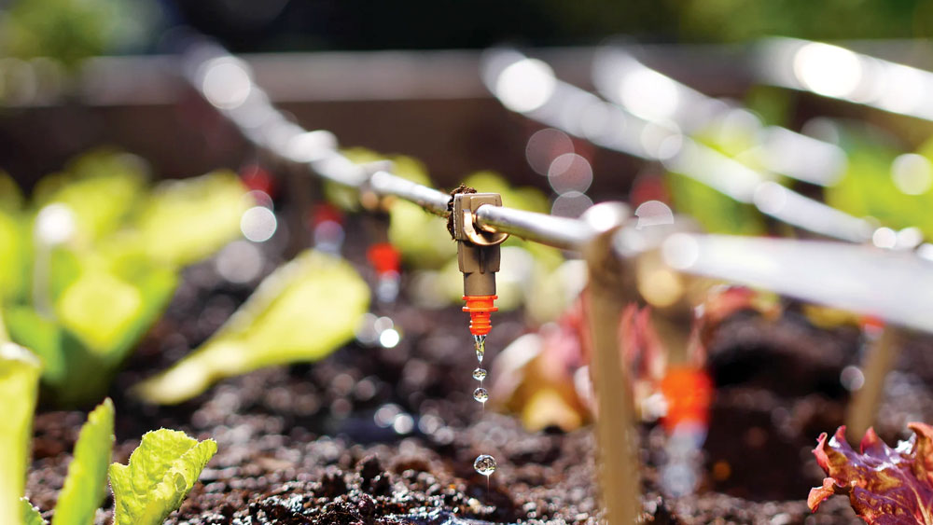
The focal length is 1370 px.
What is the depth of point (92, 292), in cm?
43.9
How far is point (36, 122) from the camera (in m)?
0.880
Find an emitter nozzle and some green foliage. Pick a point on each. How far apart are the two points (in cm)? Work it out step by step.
Emitter nozzle: at (477, 258), depth ≈ 29.8 cm
Green foliage: at (274, 325), depth ≈ 44.0 cm
Difference across the image ≈ 6.7 cm
Depth difference = 44.0 - 29.8 = 14.2 cm
Distance = √(difference across the image² + depth difference²) = √(6.7² + 14.2²) = 15.7 cm
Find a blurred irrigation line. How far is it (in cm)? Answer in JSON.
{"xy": [656, 145], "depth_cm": 62.3}
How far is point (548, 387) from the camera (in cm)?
45.6
